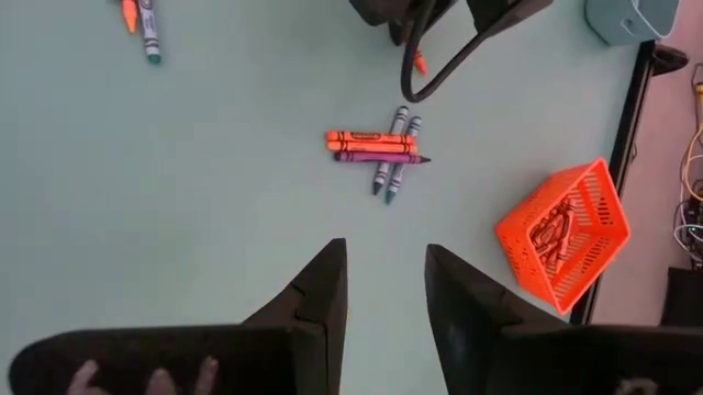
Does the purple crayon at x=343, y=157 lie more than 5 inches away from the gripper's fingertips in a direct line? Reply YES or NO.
YES.

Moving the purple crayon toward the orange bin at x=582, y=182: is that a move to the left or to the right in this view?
right

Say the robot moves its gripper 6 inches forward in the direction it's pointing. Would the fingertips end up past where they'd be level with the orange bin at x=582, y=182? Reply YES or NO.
NO.

